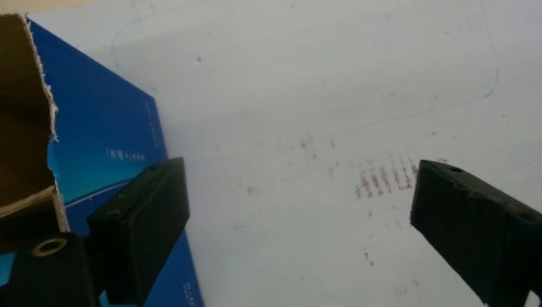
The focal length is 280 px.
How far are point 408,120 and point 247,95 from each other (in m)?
0.179

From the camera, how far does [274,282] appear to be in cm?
29.8

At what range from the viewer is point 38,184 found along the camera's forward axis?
0.243 meters

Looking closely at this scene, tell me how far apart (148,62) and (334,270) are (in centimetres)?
30.8

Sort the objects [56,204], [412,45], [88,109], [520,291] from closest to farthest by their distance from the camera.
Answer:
[520,291] → [56,204] → [88,109] → [412,45]

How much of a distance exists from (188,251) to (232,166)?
101 millimetres

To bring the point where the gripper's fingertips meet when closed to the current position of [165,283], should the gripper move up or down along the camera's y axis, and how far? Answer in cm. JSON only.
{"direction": "down", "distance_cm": 9.9}

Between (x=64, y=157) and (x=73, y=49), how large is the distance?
0.081 meters

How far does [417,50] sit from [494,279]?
303 mm

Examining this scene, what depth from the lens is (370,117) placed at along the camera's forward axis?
0.304 m

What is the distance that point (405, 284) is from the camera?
11.66 inches

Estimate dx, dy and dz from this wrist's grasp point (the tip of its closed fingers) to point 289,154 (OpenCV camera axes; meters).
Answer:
(0.010, -0.007, 0.190)

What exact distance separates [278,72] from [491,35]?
241 millimetres

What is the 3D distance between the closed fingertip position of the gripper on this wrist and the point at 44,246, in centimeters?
8.1

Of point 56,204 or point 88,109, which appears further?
point 88,109

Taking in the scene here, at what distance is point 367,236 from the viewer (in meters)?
0.299

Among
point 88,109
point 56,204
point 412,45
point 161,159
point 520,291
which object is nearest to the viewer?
point 520,291

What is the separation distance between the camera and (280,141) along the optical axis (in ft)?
0.999

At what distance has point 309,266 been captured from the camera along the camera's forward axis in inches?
11.75

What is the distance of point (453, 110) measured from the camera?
0.303m

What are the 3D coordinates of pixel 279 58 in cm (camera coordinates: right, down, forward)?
(0.9, -10.6, 30.8)

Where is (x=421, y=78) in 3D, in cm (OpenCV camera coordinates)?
(16.6, -8.3, 30.5)

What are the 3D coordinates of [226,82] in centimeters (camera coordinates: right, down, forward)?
(-4.9, -7.9, 30.8)

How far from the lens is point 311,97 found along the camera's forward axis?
0.306 meters

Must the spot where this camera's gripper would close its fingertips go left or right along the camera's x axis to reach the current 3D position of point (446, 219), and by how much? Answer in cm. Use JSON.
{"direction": "right", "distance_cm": 4.2}

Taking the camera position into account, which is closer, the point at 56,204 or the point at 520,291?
the point at 520,291

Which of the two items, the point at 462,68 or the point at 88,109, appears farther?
the point at 462,68
